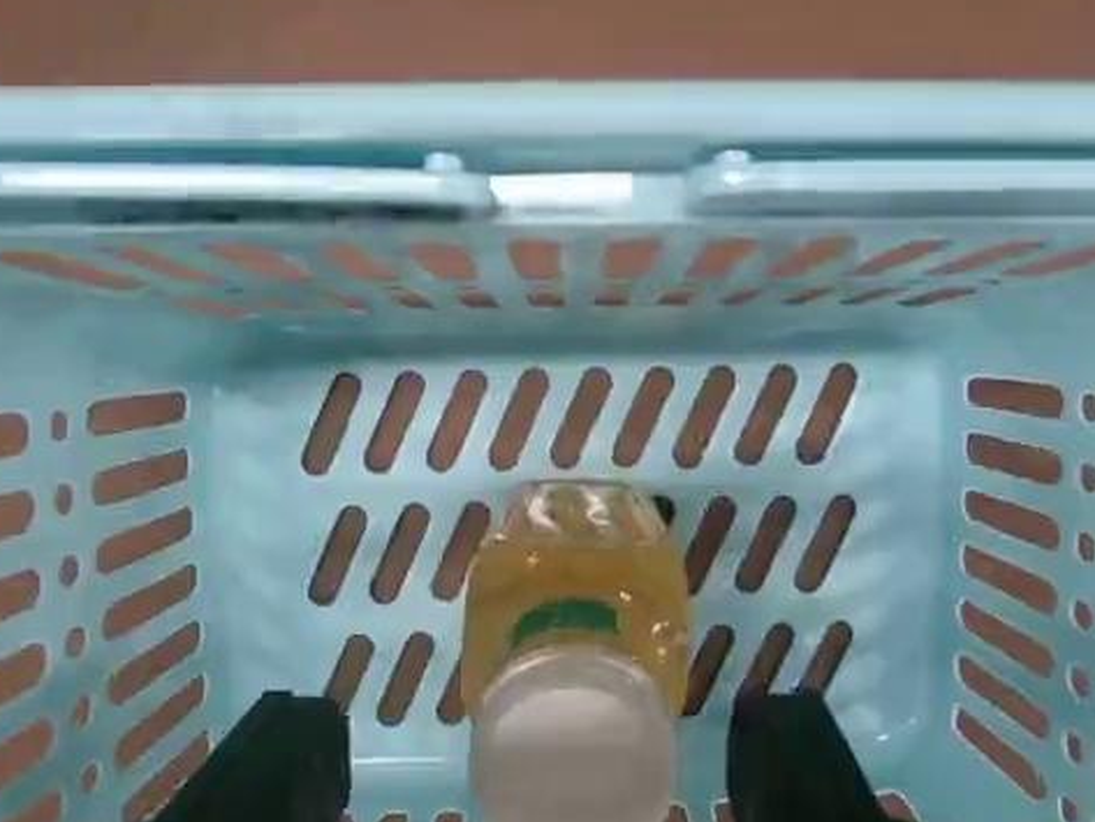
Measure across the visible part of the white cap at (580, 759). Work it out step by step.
Real size: about 3.8 cm
Opposite edges: (471, 759), (674, 759)
Apparent size = 674 - 471 = 203 px
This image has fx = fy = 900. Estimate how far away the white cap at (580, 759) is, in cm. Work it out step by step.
Depth = focal length * real size / apparent size = 900 * 3.8 / 203 = 16.8 cm
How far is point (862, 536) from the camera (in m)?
0.33
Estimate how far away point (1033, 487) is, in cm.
26.5
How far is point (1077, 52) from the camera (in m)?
0.31
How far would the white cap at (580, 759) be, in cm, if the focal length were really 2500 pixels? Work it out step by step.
Depth = focal length * real size / apparent size = 2500 * 3.8 / 203 = 46.8 cm
